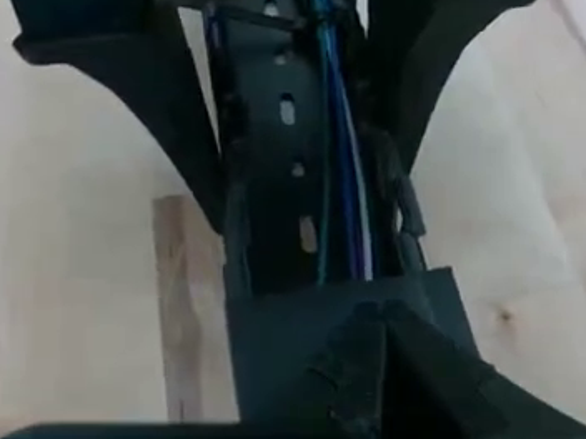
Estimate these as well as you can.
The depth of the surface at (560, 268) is 150 mm.
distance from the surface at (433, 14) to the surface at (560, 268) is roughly 81 mm
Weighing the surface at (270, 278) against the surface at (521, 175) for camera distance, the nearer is the surface at (270, 278).
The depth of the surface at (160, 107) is 132 mm.
